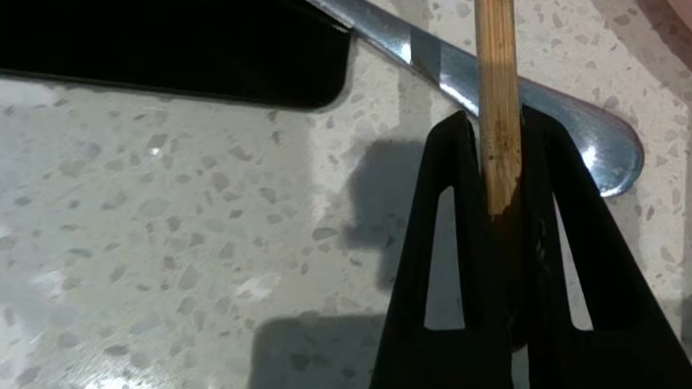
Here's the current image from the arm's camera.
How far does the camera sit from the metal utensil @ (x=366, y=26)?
0.147 m
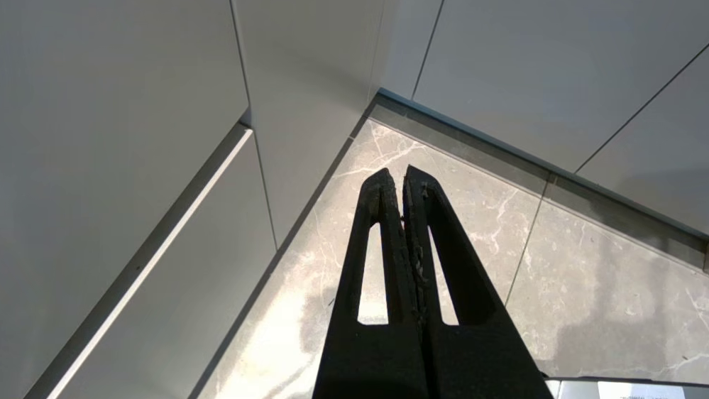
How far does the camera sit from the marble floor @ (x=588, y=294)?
0.837 m
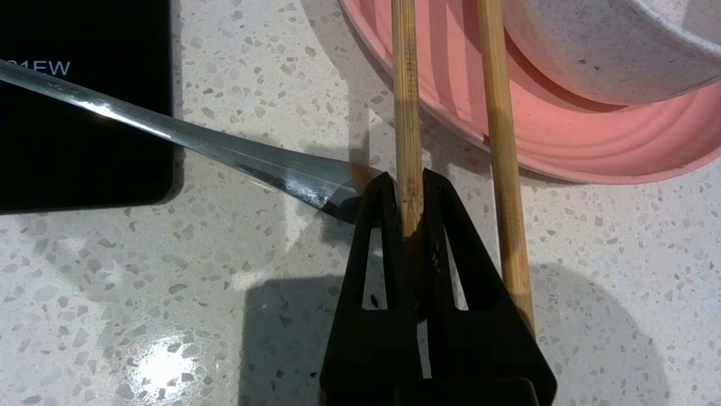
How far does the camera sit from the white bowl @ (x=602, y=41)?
0.121 m
